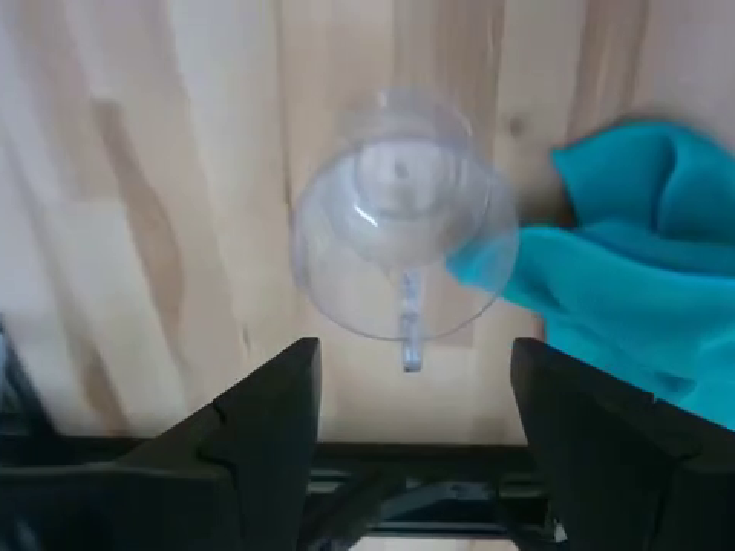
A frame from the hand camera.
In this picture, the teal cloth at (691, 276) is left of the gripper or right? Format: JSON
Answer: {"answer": "right"}
